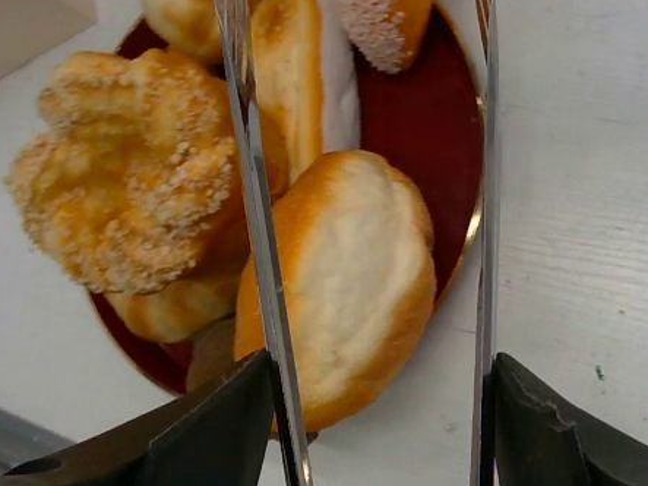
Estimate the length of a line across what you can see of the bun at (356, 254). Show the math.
Real span ≈ 12.2 cm
Edge pixels: (342, 153), (377, 396)
Span in the image = √((377 - 342)² + (396 - 153)²) = 246 px
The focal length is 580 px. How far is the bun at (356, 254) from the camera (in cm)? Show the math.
Distance = focal length × real span / span in the image = 580 × 12.2 / 246 = 28.8 cm
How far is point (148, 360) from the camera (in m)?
0.385
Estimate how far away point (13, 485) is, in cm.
6.1
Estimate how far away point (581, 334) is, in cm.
31.3
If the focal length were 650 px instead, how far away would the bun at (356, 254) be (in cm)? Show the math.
Distance = focal length × real span / span in the image = 650 × 12.2 / 246 = 32.2 cm
